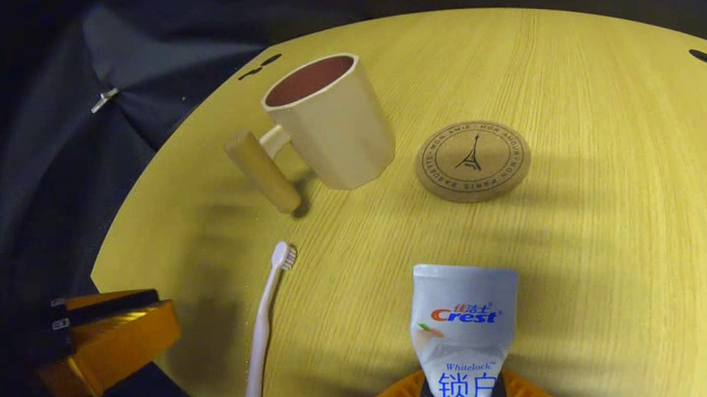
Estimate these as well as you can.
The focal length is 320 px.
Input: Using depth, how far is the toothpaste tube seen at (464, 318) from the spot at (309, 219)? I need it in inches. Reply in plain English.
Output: Measured point to point, the toothpaste tube seen at (464, 318) and the spot at (309, 219) are 7.4 inches apart.
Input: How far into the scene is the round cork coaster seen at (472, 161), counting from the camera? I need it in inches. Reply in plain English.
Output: The camera is separated from the round cork coaster seen at (472, 161) by 9.6 inches.
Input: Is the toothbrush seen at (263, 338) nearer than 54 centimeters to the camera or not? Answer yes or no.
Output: Yes
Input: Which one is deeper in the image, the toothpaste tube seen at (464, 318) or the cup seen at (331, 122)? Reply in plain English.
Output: Of the cup seen at (331, 122) and the toothpaste tube seen at (464, 318), the more remote from the camera is the cup.
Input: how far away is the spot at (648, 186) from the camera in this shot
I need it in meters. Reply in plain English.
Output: The z-distance from the camera to the spot at (648, 186) is 0.160 meters.
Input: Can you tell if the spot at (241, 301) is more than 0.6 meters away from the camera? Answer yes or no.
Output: No
